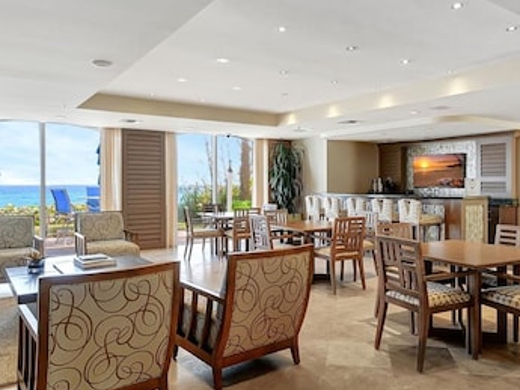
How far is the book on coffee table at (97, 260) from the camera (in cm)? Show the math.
Edges: (74, 262), (113, 260)
True size ≈ 38.8 cm
Size in pixels = sqrt((113 - 74)^2 + (262 - 260)^2) = 39 px
Focal length ≈ 430 px
Depth = focal length * true size / size in pixels = 430 * 38.8 / 39 = 427.8 cm
